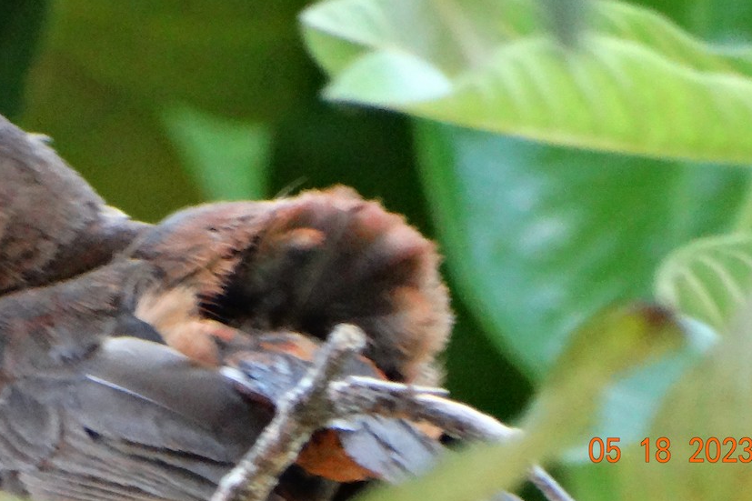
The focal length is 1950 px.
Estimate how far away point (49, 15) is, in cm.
29.4
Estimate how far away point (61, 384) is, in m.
0.21
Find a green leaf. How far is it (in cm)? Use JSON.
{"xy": [558, 228], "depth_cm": 25.6}
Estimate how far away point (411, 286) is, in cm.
21.6
